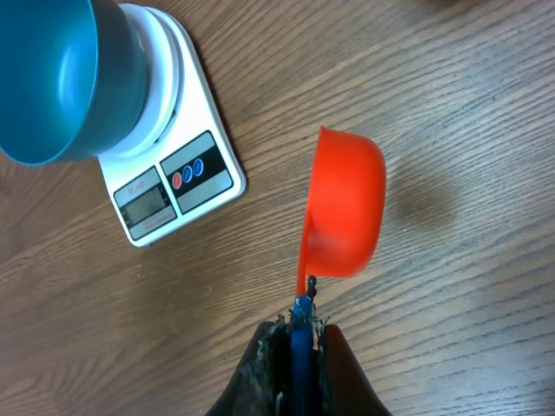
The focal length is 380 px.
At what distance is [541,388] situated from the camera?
0.758 feet

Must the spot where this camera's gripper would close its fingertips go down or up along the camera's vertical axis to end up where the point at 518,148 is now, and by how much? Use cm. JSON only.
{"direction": "up", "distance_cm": 7.4}

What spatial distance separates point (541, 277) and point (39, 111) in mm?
459

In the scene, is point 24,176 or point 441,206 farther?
point 24,176

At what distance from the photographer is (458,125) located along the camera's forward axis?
25.3 centimetres

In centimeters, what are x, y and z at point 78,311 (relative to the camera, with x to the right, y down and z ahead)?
(-23.9, 12.5, 47.5)

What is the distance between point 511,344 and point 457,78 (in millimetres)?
187

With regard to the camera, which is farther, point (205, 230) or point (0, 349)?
point (0, 349)

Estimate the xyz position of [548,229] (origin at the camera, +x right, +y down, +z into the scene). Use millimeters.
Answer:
(176, 14, 227)

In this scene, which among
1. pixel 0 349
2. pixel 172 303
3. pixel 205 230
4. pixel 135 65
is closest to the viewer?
pixel 135 65

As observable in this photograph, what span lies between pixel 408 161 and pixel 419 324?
12.1 centimetres

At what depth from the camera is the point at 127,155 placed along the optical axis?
1.224 feet

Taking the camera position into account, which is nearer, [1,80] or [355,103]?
[355,103]

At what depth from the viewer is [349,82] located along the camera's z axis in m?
0.29

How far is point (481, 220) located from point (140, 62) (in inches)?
11.76

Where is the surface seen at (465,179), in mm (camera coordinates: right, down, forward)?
(132, -20, 252)

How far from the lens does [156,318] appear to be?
1.340 feet

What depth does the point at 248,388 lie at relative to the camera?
0.206ft

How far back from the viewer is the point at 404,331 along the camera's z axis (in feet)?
0.91

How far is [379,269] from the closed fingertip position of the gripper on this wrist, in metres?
0.20

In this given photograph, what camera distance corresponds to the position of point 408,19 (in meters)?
0.27

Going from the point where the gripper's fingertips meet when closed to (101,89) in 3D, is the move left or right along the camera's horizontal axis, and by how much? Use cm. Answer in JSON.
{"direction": "left", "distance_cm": 13.8}

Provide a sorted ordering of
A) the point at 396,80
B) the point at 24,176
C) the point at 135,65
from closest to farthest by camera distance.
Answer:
the point at 396,80, the point at 135,65, the point at 24,176

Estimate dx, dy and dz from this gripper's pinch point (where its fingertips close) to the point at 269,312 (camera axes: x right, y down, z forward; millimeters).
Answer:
(-14, 59, 242)

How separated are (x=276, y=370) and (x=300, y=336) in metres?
0.01

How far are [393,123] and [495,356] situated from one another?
0.591ft

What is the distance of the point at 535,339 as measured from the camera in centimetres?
23.2
